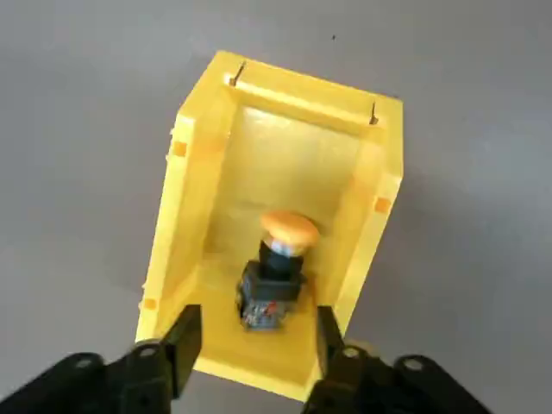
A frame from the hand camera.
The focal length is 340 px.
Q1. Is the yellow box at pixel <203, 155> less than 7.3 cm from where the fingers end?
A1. No

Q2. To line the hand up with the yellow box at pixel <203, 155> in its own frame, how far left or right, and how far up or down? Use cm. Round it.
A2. Left by 3 cm, then up by 8 cm.

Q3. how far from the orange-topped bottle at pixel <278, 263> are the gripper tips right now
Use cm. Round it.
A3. Roughly 7 cm.

